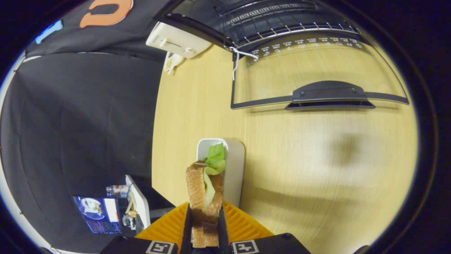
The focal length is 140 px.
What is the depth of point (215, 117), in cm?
30.3
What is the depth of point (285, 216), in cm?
17.0
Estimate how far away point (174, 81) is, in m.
0.476
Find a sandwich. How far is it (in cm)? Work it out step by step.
Position in the image: (202, 198)
Endpoints: (189, 195), (223, 195)
Apparent size = 223 - 189 = 34 px
Physical size ≈ 3.0 cm
Depth = focal length × physical size / apparent size = 140 × 3.0 / 34 = 12.4 cm
